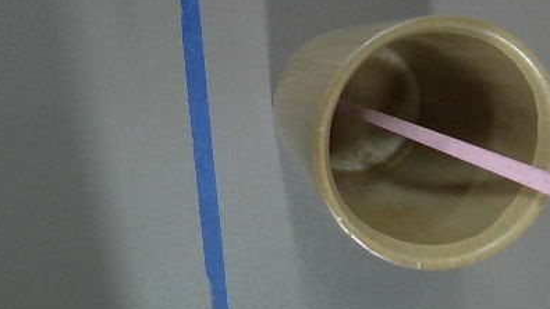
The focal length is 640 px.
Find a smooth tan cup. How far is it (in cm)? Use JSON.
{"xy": [458, 77], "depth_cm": 26.5}
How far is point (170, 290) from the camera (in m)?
0.338
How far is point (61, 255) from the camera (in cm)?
33.2
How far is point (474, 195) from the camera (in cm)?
23.5
